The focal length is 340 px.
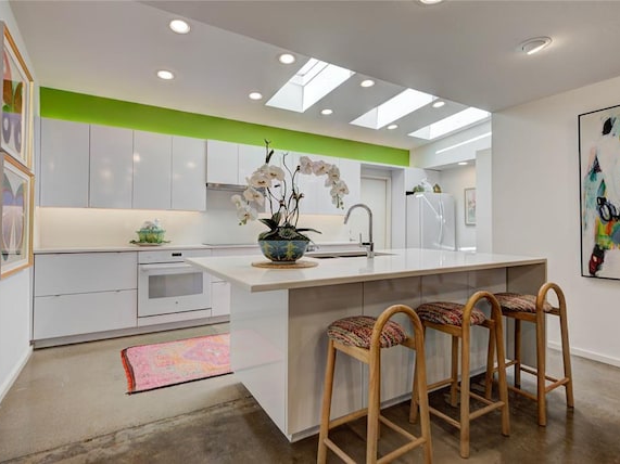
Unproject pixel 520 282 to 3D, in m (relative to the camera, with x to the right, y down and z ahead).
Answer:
(1.61, 0.38, 2.58)

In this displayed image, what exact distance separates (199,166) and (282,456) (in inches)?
130

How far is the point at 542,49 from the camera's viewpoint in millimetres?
2312

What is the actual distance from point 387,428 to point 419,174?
490 centimetres

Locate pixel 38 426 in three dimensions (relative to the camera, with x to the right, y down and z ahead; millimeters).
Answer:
(-1517, 1089, 1920)

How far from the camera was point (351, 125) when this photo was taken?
16.2 feet

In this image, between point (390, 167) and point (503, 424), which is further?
point (390, 167)

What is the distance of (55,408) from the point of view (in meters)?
2.12

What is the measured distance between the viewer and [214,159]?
4.15m

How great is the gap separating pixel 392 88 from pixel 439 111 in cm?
109

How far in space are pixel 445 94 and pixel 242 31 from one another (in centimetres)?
191

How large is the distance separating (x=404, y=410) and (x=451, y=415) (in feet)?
0.88

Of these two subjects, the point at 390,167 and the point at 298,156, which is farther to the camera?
the point at 390,167

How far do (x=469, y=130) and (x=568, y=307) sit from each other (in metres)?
3.19

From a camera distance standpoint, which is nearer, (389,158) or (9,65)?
(9,65)

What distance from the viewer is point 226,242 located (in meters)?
4.64

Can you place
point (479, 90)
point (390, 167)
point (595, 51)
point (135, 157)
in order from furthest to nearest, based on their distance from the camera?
point (390, 167)
point (135, 157)
point (479, 90)
point (595, 51)

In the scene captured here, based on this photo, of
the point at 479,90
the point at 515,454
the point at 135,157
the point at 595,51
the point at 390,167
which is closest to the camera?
the point at 515,454

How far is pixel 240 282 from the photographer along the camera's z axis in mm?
1397

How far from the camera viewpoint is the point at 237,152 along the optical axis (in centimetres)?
430

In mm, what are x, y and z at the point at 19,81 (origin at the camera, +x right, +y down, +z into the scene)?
(-2070, -1071, 2445)

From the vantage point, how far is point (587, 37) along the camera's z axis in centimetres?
217

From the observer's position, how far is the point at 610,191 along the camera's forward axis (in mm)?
2707
